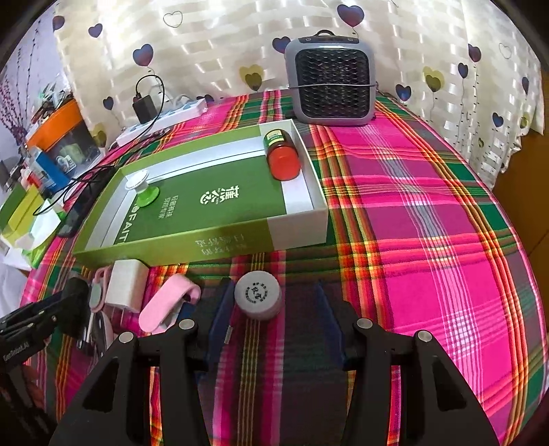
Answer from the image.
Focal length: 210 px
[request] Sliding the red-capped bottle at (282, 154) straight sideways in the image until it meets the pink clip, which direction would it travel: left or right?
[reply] left
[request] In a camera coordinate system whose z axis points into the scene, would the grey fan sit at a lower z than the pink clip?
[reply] no
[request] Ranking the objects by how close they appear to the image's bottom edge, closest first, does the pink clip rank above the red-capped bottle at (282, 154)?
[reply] yes
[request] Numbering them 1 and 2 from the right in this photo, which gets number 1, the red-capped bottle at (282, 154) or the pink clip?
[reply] the red-capped bottle
